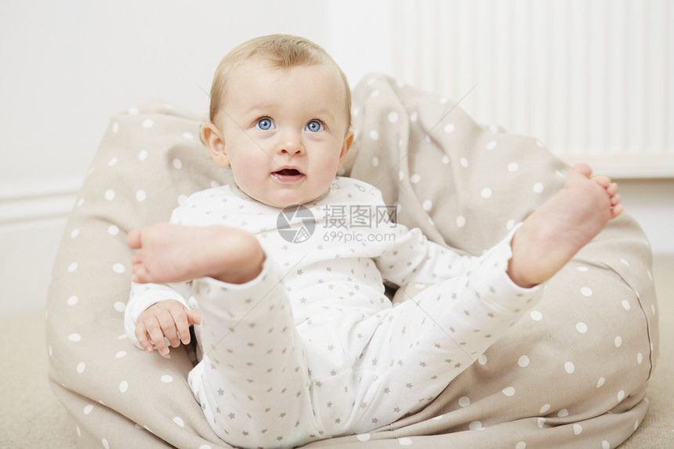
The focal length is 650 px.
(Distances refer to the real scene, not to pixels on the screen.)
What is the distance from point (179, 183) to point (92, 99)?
0.73 meters

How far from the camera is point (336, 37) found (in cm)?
200

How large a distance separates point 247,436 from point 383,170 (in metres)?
0.56

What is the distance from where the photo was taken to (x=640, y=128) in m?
1.82

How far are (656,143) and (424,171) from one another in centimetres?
104

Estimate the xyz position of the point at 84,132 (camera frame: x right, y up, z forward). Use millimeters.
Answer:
(-632, 231, 1627)

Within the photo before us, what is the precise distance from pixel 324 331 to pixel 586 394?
330 millimetres

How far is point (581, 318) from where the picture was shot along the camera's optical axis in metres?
0.82

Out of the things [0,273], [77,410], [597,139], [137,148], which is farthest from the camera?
[597,139]

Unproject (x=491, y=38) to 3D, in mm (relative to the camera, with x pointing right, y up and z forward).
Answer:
(435, 522, 1830)

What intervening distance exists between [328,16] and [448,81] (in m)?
0.43

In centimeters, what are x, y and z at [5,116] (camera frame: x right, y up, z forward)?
(-77, 25, 151)

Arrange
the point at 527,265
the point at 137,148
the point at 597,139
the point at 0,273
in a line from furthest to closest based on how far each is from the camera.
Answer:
the point at 597,139 → the point at 0,273 → the point at 137,148 → the point at 527,265

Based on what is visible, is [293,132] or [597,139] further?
[597,139]

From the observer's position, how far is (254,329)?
1.89 feet

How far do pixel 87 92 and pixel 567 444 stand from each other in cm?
136

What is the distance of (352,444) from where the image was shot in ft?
2.27

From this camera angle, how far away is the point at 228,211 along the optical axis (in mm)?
907

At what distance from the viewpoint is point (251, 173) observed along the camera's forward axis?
87 centimetres

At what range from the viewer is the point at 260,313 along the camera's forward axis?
569mm

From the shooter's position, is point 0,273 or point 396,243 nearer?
point 396,243

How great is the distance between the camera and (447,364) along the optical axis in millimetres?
681

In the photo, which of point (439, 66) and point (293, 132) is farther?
point (439, 66)
